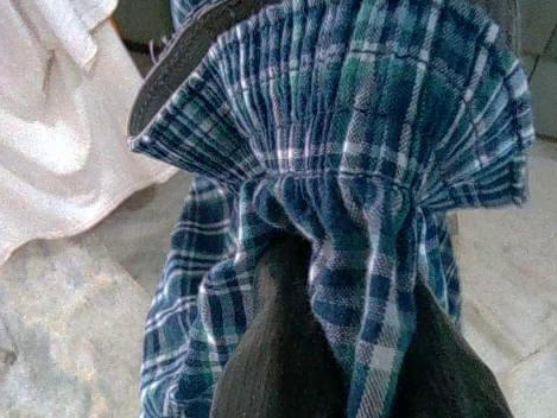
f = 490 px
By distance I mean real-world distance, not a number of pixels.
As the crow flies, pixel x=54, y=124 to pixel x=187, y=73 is seventy-four centimetres.
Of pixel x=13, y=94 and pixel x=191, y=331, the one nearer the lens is pixel x=191, y=331.
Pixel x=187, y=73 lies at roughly ten centimetres from the camera.
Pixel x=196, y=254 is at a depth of fourteen centimetres.
